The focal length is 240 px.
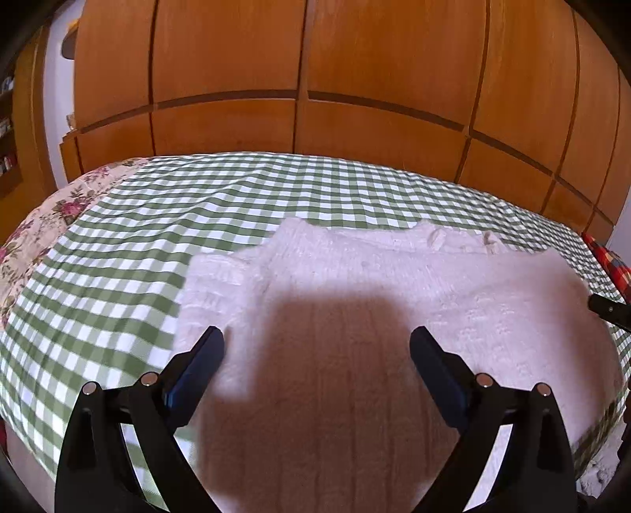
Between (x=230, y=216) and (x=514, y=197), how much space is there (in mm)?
737

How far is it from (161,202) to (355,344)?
0.331 meters

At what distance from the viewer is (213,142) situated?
48.9cm

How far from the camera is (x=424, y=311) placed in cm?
15.1

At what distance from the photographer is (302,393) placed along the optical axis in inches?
4.20

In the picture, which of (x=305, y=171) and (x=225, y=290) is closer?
(x=225, y=290)

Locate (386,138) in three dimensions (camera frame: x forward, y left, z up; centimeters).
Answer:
(47.1, -16.0, 27.9)

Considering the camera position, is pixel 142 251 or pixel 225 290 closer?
pixel 225 290

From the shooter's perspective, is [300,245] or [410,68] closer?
[300,245]

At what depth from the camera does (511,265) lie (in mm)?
209

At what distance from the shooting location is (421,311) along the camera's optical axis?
15.1cm

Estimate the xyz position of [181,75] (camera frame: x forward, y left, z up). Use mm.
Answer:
(369, 310, 439)

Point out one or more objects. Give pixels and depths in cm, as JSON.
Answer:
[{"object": "pants", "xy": [355, 299], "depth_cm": 15.9}, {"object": "bed", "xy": [118, 252], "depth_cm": 20.4}]

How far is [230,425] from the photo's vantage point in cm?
8.9

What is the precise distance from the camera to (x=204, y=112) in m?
0.438

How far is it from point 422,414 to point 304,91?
0.549 metres

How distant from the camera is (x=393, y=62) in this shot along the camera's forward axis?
35.4cm

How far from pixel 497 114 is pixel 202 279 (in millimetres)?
679
